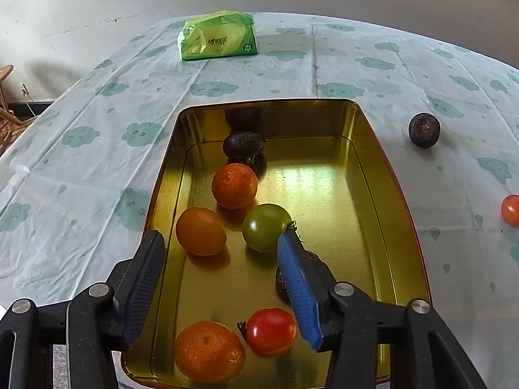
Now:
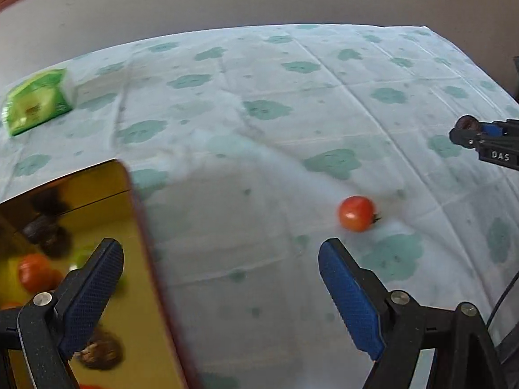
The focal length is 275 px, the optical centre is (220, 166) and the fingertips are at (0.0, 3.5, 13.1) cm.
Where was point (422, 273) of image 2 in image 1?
out of view
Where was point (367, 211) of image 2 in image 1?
out of view
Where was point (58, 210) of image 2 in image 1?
[262, 133]
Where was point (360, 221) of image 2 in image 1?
[517, 216]
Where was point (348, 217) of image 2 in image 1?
[510, 210]
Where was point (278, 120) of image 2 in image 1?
[454, 119]
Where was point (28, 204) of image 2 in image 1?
[224, 119]
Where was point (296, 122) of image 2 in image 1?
[467, 126]
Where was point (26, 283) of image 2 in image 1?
[228, 193]
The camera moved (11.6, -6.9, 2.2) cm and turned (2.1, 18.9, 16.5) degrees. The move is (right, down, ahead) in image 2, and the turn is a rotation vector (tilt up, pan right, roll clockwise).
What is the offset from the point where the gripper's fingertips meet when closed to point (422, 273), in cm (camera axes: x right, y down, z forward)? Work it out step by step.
Same point in image 1: out of view, so can't triangulate
Depth: about 18.1 cm
Right of the camera: about 17.8 cm
Down from the camera: about 9.4 cm
From the fingertips = (right, down, depth) - fingertips = (17.8, 9.4, 18.1) - (0.0, 3.5, 13.1) = (17.8, 5.9, 5.0) cm
Is that point where the fingertips would close? no
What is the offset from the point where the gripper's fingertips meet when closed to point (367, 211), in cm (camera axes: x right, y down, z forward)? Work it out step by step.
Same point in image 1: out of view, so can't triangulate
Depth: about 20.8 cm
Right of the camera: about 12.4 cm
Down from the camera: about 3.8 cm
From the fingertips = (right, down, depth) - fingertips = (12.4, 3.8, 20.8) - (0.0, 3.5, 13.1) = (12.4, 0.3, 7.7) cm
Is that point where the fingertips would close? no
